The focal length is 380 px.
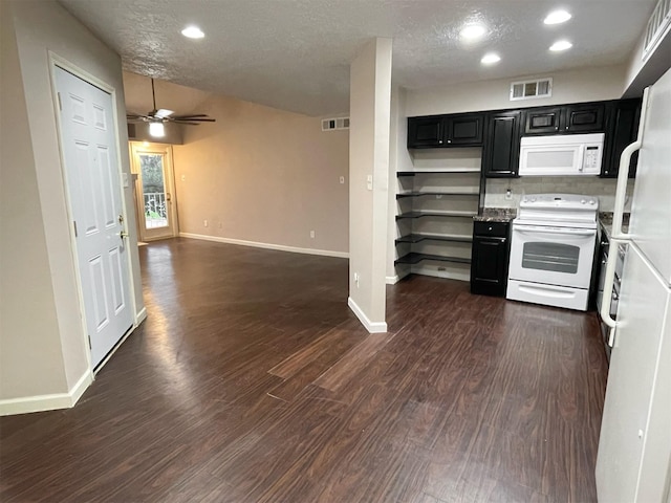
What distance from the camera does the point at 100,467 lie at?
6.13ft

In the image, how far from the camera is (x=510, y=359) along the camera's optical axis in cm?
298

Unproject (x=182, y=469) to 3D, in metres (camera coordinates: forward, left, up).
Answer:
(1.85, 0.75, -1.07)

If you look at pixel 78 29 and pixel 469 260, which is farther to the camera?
pixel 469 260

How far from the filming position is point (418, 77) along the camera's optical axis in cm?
434

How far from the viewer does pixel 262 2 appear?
8.00ft

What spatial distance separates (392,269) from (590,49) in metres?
3.08

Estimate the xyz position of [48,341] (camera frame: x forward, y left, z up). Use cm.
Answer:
(230, 174, -54)

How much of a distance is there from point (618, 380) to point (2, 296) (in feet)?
10.2

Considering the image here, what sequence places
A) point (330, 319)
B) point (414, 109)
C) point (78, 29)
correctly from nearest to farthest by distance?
point (78, 29)
point (330, 319)
point (414, 109)

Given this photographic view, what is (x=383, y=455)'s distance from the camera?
196 centimetres

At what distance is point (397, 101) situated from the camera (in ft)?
15.9

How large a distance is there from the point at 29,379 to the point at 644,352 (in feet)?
10.0

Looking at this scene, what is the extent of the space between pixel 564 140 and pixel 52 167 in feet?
15.5

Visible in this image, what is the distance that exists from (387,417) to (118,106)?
3428 millimetres

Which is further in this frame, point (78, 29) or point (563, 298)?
point (563, 298)

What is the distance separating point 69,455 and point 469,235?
4716 mm

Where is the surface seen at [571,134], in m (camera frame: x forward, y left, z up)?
(4.18, -2.61, 1.29)

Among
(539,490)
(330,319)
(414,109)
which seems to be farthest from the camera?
(414,109)

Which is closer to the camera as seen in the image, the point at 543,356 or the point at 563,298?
the point at 543,356

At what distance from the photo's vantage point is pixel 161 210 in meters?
9.08

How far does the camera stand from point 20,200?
2133 millimetres

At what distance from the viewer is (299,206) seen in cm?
720
